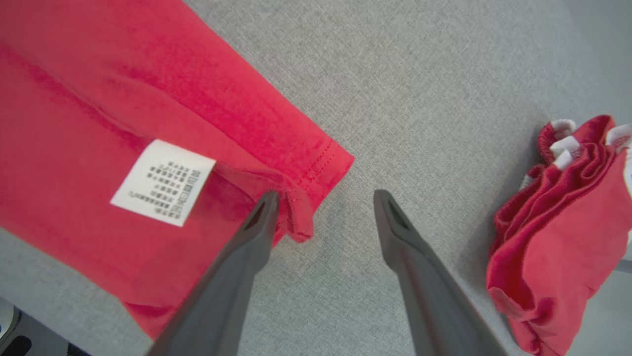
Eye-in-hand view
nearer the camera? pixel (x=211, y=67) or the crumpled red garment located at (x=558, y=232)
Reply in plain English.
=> Pixel (x=211, y=67).
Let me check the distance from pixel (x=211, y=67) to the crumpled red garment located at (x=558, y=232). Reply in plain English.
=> I'd say 9.2 inches.
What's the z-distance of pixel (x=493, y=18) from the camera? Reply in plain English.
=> Depth: 7.1 inches.
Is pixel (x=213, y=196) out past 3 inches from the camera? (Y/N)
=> Y
